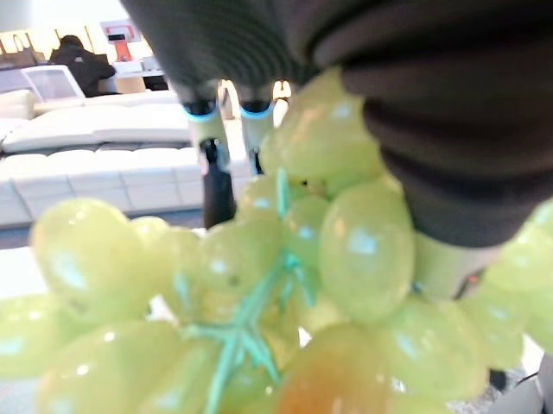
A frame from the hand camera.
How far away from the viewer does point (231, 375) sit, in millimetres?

76

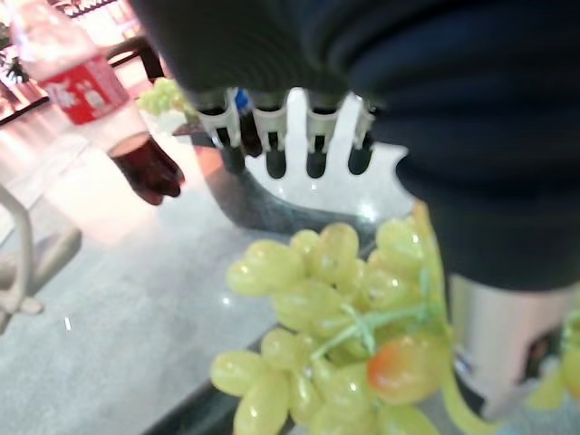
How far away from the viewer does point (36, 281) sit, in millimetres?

272

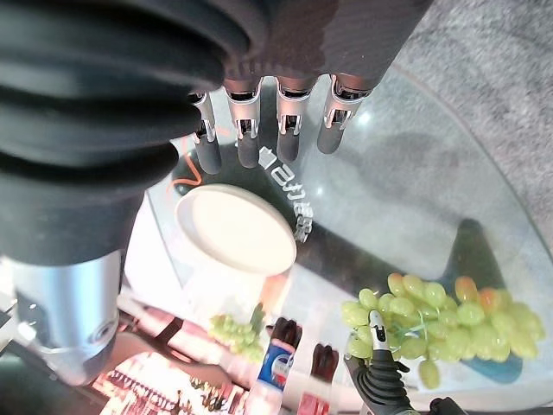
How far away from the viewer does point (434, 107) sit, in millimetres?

230

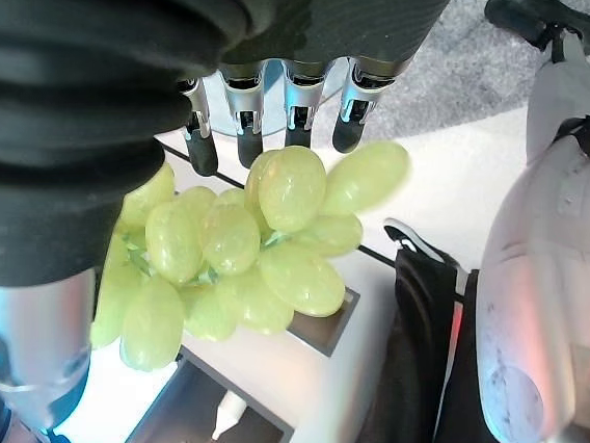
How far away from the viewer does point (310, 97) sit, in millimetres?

142

